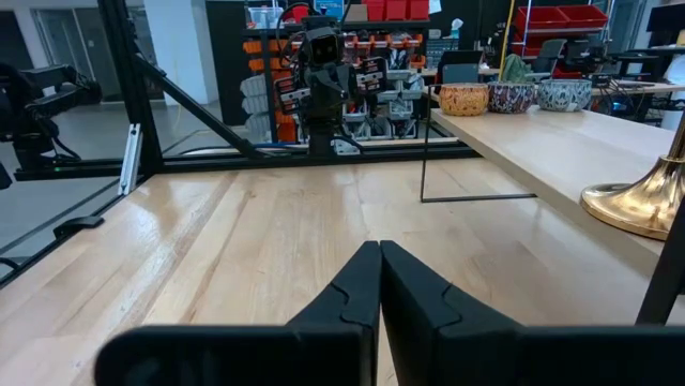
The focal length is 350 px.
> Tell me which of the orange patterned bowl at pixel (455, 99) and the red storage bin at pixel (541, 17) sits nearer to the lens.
the orange patterned bowl
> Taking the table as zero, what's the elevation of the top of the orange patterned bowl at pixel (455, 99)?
roughly 18.0 cm
